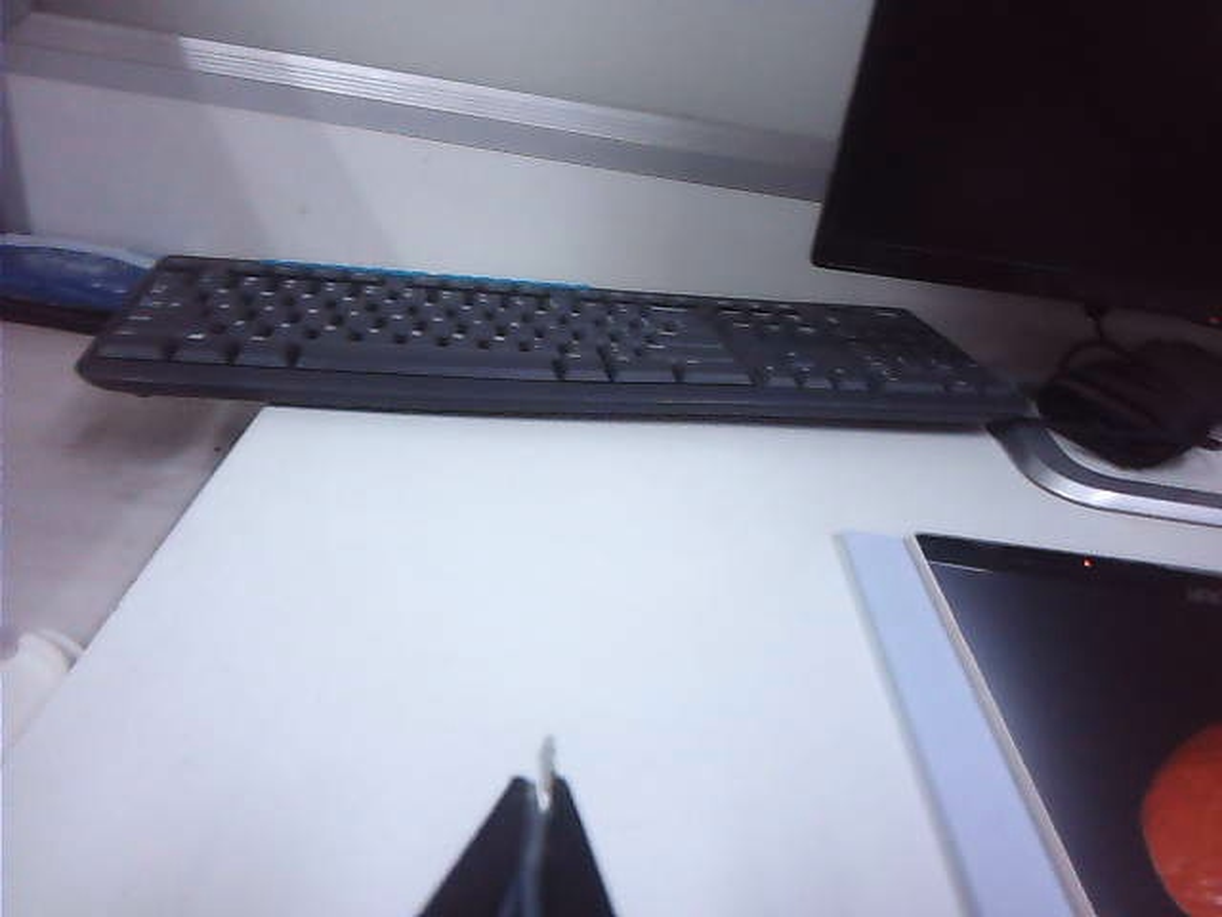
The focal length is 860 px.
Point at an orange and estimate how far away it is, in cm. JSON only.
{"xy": [1188, 824], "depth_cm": 24.0}
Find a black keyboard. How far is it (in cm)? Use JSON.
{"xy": [537, 344], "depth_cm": 41.1}
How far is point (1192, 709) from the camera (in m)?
0.284
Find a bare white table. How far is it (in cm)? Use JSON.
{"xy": [480, 612], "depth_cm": 27.5}
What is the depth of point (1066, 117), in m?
0.370
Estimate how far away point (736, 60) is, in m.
0.537
